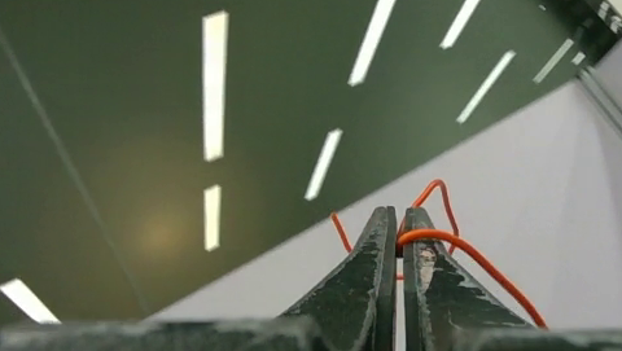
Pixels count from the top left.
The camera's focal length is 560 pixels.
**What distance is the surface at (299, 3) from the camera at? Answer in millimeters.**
1322

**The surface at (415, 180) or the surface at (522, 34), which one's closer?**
surface at (415, 180)

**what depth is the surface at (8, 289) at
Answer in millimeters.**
1049

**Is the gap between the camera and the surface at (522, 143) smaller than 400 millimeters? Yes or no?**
no

